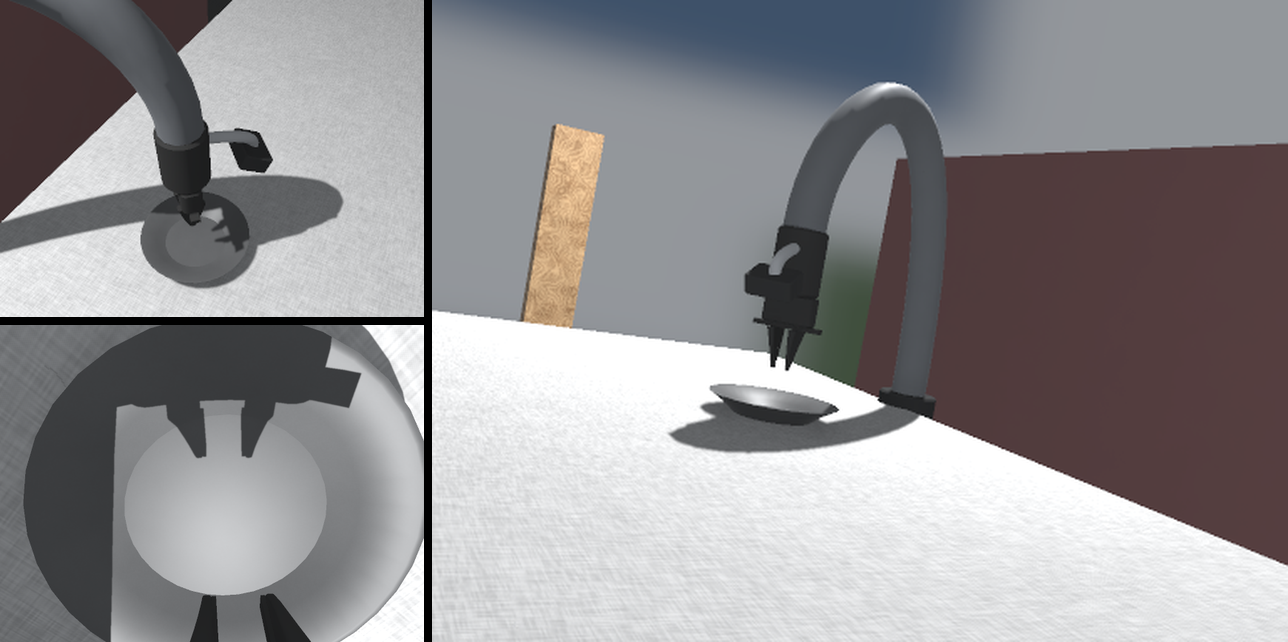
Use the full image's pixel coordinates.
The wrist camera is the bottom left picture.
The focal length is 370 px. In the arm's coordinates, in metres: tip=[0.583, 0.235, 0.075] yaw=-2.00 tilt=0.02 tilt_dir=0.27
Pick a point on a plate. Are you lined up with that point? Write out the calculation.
Plate: at (226, 490)
Where the gripper would land: (228, 521)
Offset right in the picture ≈ -0.002 m
Offset up in the picture ≈ 0.016 m
Picture right, in the arm's axes = (cos(yaw), sin(yaw)) = (cos(-2.00), sin(-2.00)) = (-0.416, -0.909)
Picture up, in the arm's axes = (-sin(yaw), cos(yaw)) = (0.909, -0.416)
Move = offset right · picture right + offset up · picture up = -0.002 · (-0.416, -0.909) + 0.016 · (0.909, -0.416) = (0.015, -0.005) m
Goal = tip + move = (0.583, 0.235) + (0.015, -0.005) = (0.598, 0.230) m
Length of the move = √(0.015² + (-0.005)²) = 0.016 m
Lined up (within 0.02 m)? 0.016 < 0.02, so yes
